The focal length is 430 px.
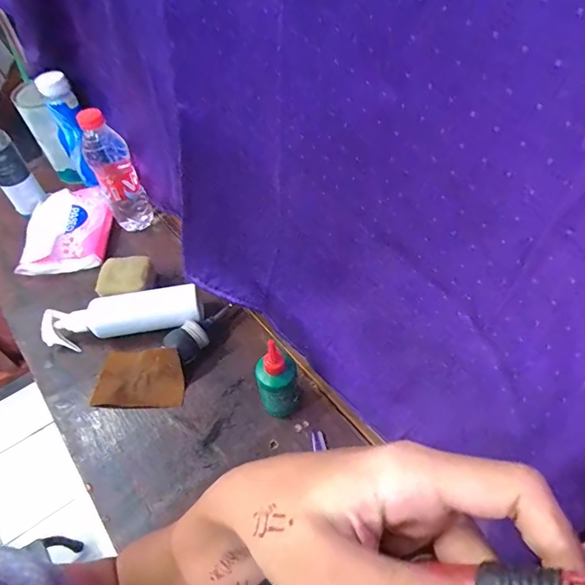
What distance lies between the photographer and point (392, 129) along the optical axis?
23.1 cm

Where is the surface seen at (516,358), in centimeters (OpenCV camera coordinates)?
(11.2, 3.3, 21.5)

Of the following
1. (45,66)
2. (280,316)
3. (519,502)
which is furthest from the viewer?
(45,66)

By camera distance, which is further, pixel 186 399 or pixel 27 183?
pixel 27 183

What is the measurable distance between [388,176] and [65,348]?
0.470 m

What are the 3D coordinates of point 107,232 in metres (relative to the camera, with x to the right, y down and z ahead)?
(-0.280, -0.090, 0.657)

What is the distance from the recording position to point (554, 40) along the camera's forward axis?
148 mm

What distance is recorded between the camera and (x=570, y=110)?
15.4 cm

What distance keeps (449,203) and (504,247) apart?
3.7 centimetres

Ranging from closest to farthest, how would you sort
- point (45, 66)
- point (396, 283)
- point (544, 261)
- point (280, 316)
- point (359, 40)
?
point (544, 261) → point (359, 40) → point (396, 283) → point (280, 316) → point (45, 66)

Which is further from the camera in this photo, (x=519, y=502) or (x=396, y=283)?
(x=396, y=283)

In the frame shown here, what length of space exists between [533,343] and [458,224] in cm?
7.0

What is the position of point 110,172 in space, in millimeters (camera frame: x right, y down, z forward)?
(-258, -170, 622)

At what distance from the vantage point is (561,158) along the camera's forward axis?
6.47 inches

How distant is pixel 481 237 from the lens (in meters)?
0.220

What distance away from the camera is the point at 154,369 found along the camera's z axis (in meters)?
0.502

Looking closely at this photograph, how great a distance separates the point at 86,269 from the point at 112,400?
0.222 metres

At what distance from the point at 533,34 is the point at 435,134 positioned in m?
0.063

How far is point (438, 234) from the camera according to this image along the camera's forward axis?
241 mm

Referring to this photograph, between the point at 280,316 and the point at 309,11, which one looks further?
the point at 280,316

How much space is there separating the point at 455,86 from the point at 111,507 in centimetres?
45.8

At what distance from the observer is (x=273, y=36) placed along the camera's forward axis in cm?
26.9

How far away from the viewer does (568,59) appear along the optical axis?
0.483ft
